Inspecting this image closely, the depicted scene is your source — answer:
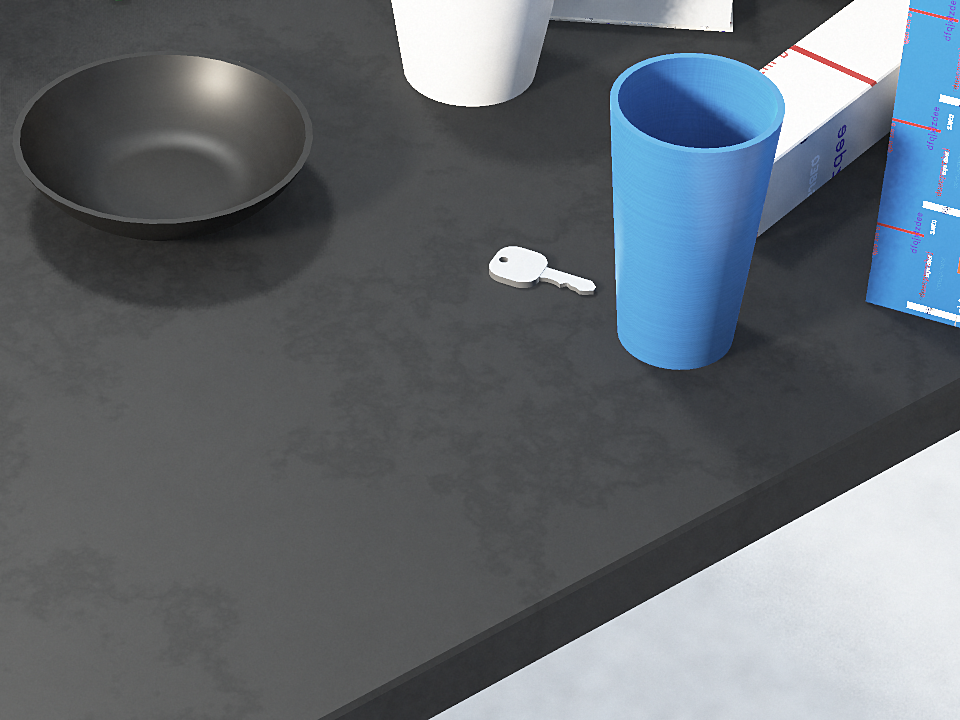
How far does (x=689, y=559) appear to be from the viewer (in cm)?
114.0

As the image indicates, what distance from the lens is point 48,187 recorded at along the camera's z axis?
1247 mm

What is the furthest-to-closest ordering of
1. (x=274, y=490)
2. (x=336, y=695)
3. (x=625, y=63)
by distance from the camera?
(x=625, y=63), (x=274, y=490), (x=336, y=695)

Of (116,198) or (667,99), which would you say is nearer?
(667,99)

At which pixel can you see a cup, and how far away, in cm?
(688, 200), 113.6 cm

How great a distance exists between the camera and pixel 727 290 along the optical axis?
117.6 cm

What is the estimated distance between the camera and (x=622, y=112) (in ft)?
3.81

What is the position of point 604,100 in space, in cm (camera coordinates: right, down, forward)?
(5.5, -11.6, 134.2)

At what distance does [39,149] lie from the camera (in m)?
1.26

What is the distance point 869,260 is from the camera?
49.52 inches

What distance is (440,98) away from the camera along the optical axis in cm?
133.5

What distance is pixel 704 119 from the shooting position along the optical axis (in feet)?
3.88

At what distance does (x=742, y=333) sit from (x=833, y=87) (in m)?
0.14

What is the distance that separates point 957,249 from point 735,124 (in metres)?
0.10

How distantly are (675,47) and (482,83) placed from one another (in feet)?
0.34

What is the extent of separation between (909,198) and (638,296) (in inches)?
4.58

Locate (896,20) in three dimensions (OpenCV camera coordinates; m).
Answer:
(0.184, -0.150, 1.334)

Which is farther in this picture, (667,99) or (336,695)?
(667,99)
